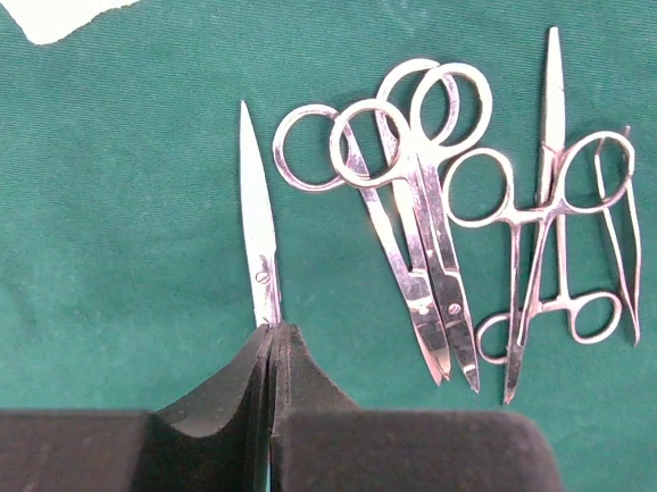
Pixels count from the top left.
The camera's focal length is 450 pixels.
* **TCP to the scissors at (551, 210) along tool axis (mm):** 35
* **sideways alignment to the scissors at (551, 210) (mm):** 97 to the right
